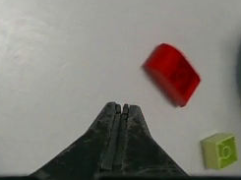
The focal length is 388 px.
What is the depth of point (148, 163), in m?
0.087
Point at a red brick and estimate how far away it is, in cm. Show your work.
Position in the image: (173, 73)
Opposite edges: (152, 50), (192, 96)
Apparent span = sqrt((192 - 152)^2 + (96 - 50)^2) = 61 px
Physical span ≈ 6.1 cm
Depth = focal length * physical span / apparent span = 388 * 6.1 / 61 = 38.8 cm
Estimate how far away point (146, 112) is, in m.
0.384
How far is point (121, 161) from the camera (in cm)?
8.8
